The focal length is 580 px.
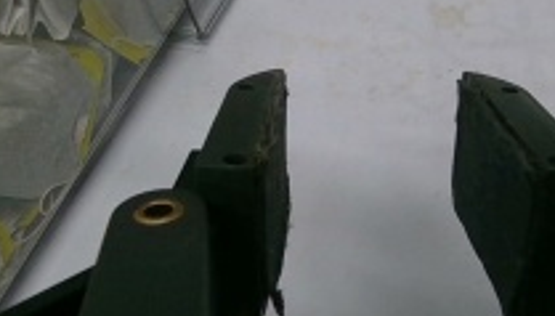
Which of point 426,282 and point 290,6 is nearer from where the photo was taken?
point 426,282

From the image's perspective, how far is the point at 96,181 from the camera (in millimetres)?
163

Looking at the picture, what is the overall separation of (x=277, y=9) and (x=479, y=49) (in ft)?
0.22

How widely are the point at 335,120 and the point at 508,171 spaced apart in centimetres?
8.4

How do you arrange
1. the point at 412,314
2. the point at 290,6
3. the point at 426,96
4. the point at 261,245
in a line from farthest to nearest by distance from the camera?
the point at 290,6, the point at 426,96, the point at 412,314, the point at 261,245

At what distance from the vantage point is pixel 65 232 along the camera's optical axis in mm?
155

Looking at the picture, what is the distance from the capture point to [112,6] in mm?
156

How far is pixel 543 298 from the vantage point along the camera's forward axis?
0.07 m

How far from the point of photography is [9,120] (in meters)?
0.14

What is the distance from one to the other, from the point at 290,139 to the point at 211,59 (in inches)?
1.67

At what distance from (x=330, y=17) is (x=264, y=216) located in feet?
0.39

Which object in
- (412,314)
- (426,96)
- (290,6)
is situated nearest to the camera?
(412,314)

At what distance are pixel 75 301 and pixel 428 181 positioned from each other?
9.4 cm

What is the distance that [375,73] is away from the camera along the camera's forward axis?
0.541 ft

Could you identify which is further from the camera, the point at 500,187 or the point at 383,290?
the point at 383,290

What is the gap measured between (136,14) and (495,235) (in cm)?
12.1

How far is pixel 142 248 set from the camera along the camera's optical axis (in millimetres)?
68

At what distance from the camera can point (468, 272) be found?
0.422 ft

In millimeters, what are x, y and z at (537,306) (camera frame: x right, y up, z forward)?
(34, -19, 74)

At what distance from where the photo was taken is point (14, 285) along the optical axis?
147mm

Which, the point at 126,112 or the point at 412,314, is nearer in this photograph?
the point at 412,314

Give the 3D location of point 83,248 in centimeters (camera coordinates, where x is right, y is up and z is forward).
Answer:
(-4.8, -2.2, 15.2)

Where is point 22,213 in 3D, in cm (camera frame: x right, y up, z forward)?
(-6.0, -1.3, 14.5)
